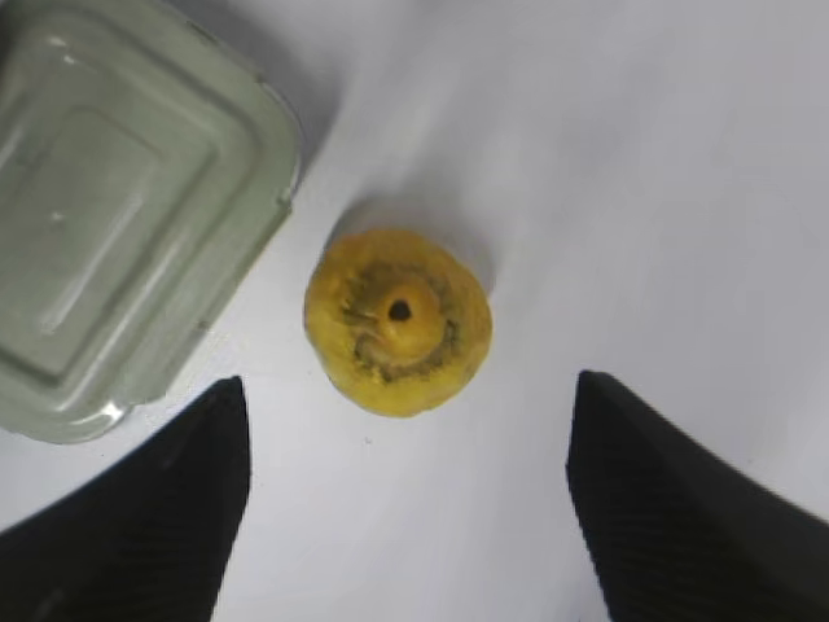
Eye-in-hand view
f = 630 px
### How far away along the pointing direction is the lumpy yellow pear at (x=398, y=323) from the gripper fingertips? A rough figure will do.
68 millimeters

